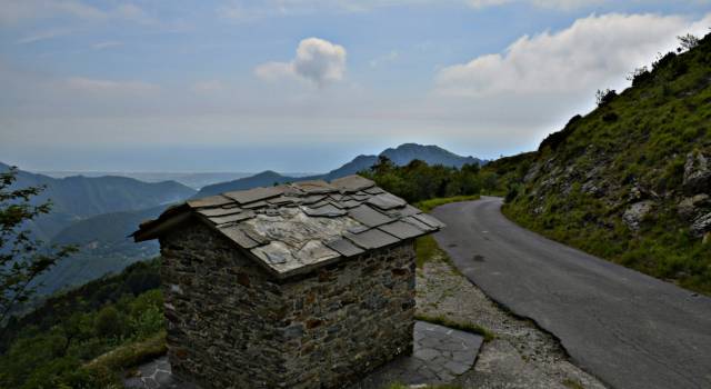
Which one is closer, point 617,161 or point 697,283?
point 697,283

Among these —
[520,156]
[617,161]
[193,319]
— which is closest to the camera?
[193,319]

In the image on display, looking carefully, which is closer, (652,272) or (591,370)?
(591,370)

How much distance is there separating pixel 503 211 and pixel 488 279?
16.8m

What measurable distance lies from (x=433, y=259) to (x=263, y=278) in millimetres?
12750

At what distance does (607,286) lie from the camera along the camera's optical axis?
43.0 feet

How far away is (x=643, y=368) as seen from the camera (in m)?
8.16

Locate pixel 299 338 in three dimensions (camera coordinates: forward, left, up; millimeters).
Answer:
(6840, 971, -2491)

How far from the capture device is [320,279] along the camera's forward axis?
7.08 meters

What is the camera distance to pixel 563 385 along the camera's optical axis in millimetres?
7750

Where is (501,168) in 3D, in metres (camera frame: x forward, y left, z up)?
(71.69, -26.51, 4.74)

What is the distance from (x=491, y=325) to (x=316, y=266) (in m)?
6.59

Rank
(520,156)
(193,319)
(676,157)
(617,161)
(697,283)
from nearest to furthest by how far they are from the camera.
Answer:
(193,319) → (697,283) → (676,157) → (617,161) → (520,156)

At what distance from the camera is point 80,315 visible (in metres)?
26.6

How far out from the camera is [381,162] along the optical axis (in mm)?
51125

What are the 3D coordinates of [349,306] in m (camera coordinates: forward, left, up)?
(7.60, 0.12, -2.15)

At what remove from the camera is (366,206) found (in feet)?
30.2

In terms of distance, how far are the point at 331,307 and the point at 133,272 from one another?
3175 inches

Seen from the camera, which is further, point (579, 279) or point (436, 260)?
point (436, 260)

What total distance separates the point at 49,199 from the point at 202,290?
725 centimetres

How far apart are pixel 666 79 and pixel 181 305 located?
114 ft

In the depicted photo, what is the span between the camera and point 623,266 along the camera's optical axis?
49.4ft

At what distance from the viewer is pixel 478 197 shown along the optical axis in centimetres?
4362
